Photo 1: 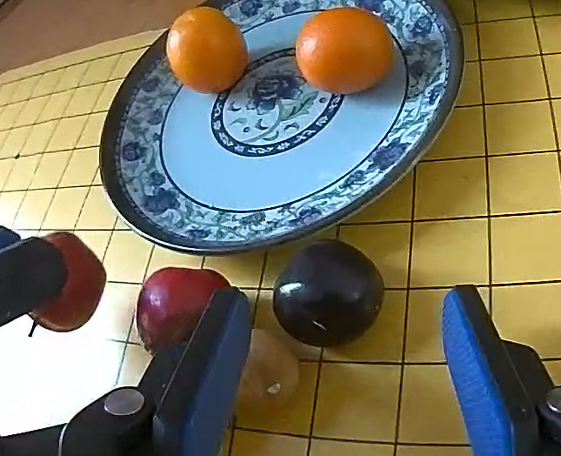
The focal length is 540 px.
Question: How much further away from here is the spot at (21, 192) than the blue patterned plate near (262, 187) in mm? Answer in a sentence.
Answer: The spot at (21, 192) is 66 mm farther back.

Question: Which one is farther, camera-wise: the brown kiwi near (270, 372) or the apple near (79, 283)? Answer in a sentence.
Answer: It would be the apple.

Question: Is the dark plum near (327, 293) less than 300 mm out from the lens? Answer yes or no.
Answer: Yes.

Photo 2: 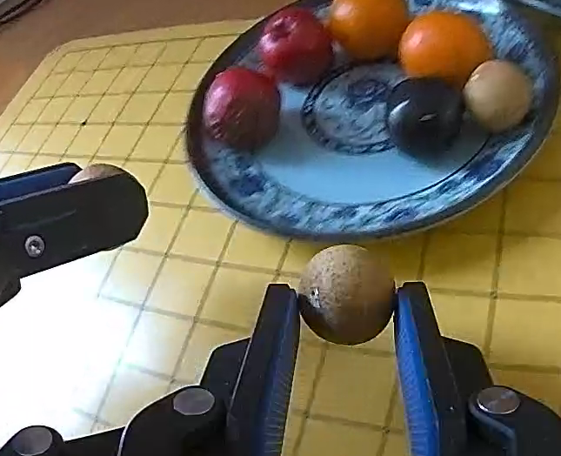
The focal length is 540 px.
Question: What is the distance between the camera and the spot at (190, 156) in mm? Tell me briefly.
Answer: Maybe 204 mm.

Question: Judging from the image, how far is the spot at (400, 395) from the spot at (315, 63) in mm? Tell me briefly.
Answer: 135 mm

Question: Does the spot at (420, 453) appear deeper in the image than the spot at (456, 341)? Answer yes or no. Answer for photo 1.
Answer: Yes.

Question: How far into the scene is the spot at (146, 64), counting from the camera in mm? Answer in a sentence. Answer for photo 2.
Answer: That's 289 mm.

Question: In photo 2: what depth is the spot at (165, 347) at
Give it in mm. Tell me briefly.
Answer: Close to 179 mm.

